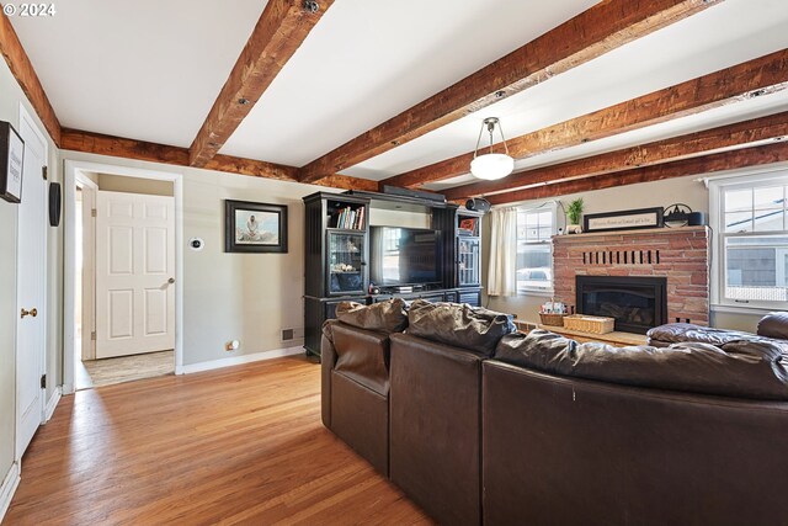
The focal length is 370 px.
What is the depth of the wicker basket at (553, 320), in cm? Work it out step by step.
Edge pixels: (539, 319), (563, 320)
Physical size ≈ 31.1 cm
Apparent size = √((563 - 539)² + (320 - 319)²) = 24 px
Depth = focal length × physical size / apparent size = 370 × 31.1 / 24 = 479.5 cm
